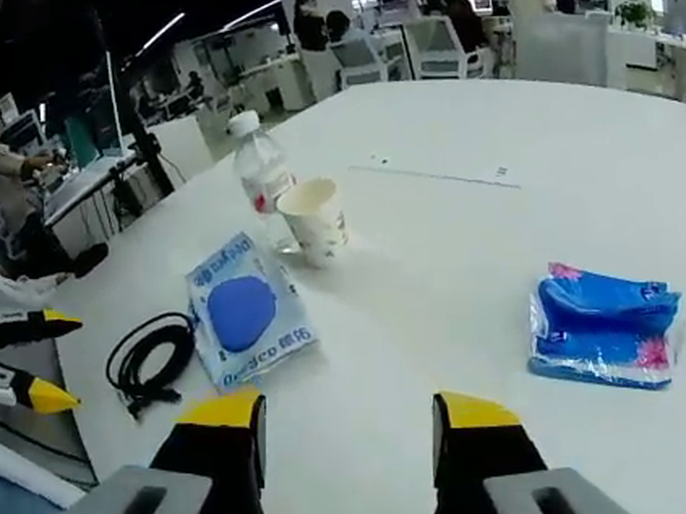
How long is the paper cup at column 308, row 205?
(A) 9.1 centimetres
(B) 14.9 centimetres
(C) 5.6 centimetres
(A) 9.1 centimetres
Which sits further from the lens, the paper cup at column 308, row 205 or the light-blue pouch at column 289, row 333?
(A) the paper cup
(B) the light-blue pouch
(A) the paper cup
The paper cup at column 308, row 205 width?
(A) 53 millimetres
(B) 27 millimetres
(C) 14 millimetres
(A) 53 millimetres
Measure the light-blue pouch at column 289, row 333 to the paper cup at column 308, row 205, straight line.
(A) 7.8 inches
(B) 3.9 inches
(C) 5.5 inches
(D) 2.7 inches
(C) 5.5 inches
